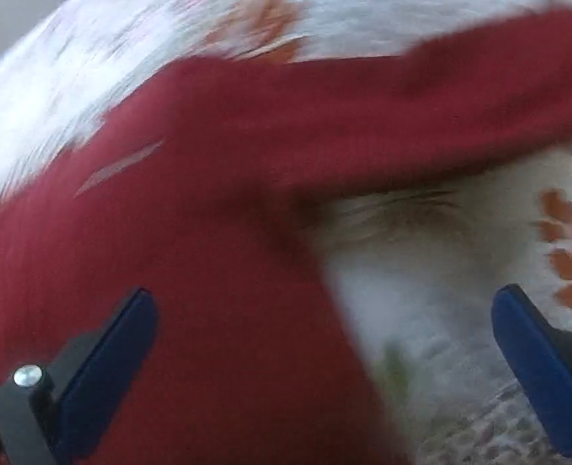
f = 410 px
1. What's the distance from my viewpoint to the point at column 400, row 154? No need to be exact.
around 31 cm
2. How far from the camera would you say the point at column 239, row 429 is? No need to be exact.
around 27 cm
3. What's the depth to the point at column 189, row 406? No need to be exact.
around 28 cm
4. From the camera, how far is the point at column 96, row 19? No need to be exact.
around 93 cm
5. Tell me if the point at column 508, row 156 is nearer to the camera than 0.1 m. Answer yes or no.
no
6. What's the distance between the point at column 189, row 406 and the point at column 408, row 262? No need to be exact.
around 21 cm
